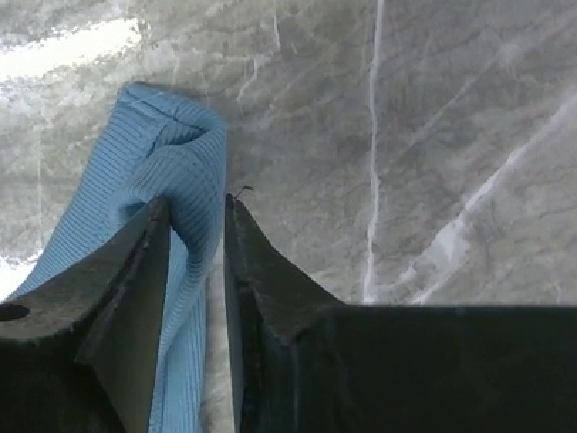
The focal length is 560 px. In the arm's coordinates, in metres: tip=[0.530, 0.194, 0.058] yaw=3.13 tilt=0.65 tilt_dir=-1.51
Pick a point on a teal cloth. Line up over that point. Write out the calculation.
Teal cloth: pixel (161, 146)
Spot straight below the gripper: (199, 196)
Gap right in the picture: about -0.013 m
Gap up in the picture: about 0.011 m
Picture right, in the arm's axes = (cos(yaw), sin(yaw)) = (cos(3.13), sin(3.13)) = (-1.000, 0.012)
Picture up, in the arm's axes = (-sin(yaw), cos(yaw)) = (-0.012, -1.000)
Move = gap right * picture right + gap up * picture up = -0.013 * (-1.000, 0.012) + 0.011 * (-0.012, -1.000) = (0.013, -0.011) m
New position = tip + move = (0.530, 0.194) + (0.013, -0.011) = (0.543, 0.183) m
Length of the move = sqrt(0.013^2 + (-0.011)^2) = 0.017 m
Lined up already (within 0.02 m)? 0.017 < 0.02, so yes
